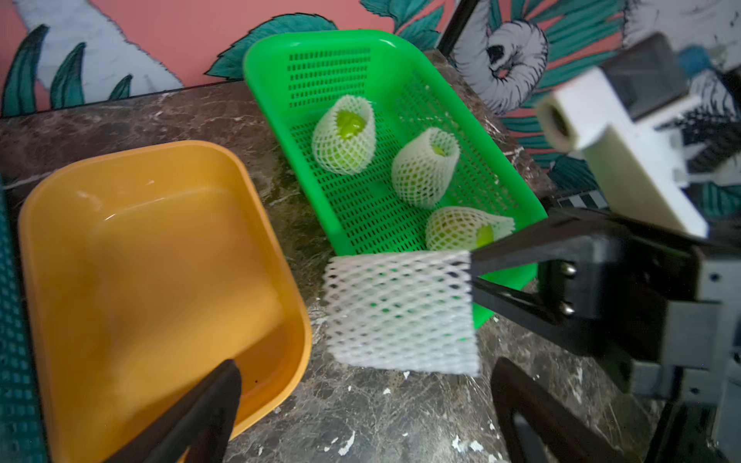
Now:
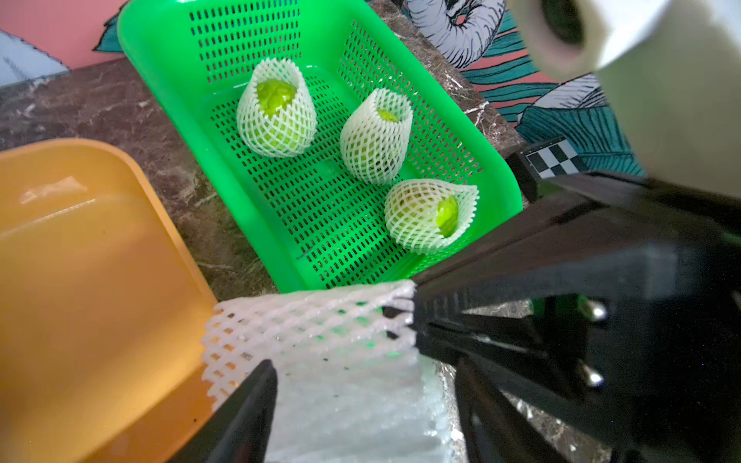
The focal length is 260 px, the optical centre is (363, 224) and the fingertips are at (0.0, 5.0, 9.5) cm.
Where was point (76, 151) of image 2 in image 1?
[200, 150]
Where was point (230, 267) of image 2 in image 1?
[293, 259]
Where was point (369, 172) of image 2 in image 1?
[416, 196]
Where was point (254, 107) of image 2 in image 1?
[332, 132]
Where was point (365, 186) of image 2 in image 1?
[409, 207]
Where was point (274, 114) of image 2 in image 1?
[347, 139]
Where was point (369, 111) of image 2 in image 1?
[423, 145]
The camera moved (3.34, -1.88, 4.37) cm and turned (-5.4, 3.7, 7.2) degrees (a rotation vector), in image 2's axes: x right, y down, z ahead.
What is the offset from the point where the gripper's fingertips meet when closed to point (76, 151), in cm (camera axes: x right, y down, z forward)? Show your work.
In image 1: (200, 150)
Lens distortion: small
With the camera's turn undone = (200, 150) rotated by (5.4, -3.7, -7.2) degrees = (160, 143)
Disparity in x = 160 - 76 = 84 px
Pixels from centre = 160 - 363 = -203 px
Depth = (focal length * move right - pixels from centre * move ahead) / disparity = (260 * 3.34 - (-203) * 4.37) / 84 = (868.4 - (-887.11)) / 84 = 1755.51 / 84 = 20.9 cm
Right of the camera ≈ -23.2 cm
Down from the camera ≈ -5.6 cm
Offset = (right, down, depth) - fingertips = (-23.2, -5.6, 20.9) - (0.0, 5.0, 9.5) = (-23.2, -10.6, 11.4) cm
Between the fingers? no
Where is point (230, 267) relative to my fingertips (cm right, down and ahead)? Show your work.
In image 1: (293, 259)
Lens distortion: small
With the camera's turn undone = (293, 259) rotated by (5.4, -3.7, -7.2) degrees = (279, 244)
Disparity in x = 279 - 230 = 49 px
Pixels from centre = 279 - 363 = -84 px
Depth = (focal length * move right - pixels from centre * move ahead) / disparity = (260 * 3.34 - (-84) * 4.37) / 49 = (868.4 - (-367.08)) / 49 = 1235.48 / 49 = 25.2 cm
Right of the camera ≈ -12.8 cm
Down from the camera ≈ 3.9 cm
Offset = (right, down, depth) - fingertips = (-12.8, 3.9, 25.2) - (0.0, 5.0, 9.5) = (-12.8, -1.1, 15.7) cm
Between the fingers? no
